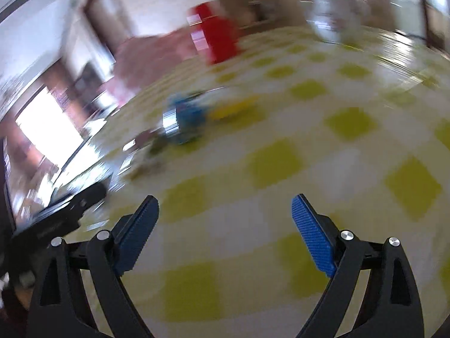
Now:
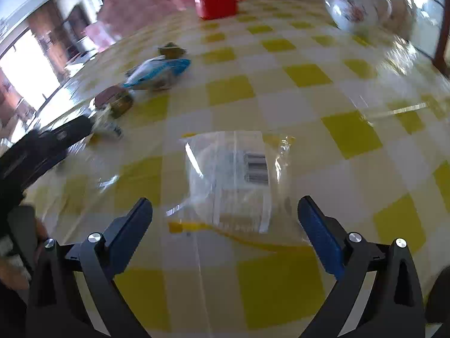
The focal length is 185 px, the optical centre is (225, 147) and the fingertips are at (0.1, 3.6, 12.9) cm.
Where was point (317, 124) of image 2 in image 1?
[321, 125]
